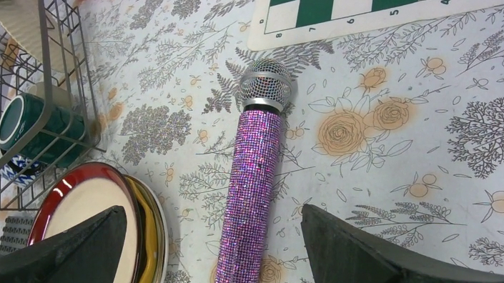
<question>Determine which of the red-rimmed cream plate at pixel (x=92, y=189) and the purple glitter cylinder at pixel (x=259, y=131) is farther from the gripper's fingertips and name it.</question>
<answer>The red-rimmed cream plate</answer>
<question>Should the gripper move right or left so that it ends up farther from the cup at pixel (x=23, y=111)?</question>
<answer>Right</answer>
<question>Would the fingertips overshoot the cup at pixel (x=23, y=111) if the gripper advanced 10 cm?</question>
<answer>No</answer>
